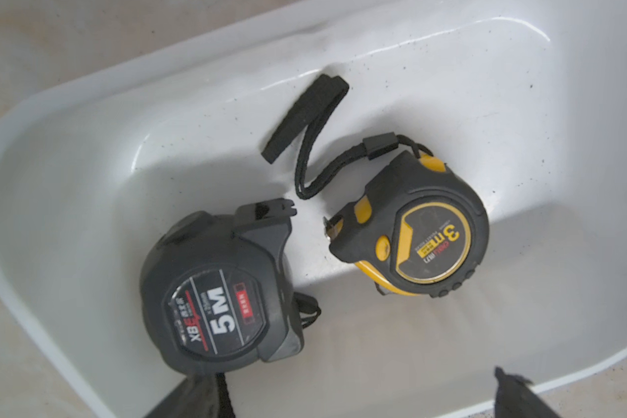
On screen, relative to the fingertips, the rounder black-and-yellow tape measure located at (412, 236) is higher.
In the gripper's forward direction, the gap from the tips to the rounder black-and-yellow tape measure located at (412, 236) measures 2 inches.
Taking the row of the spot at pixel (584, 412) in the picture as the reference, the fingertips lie above it.
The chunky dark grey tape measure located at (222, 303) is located 3 inches from the end effector's fingertips.
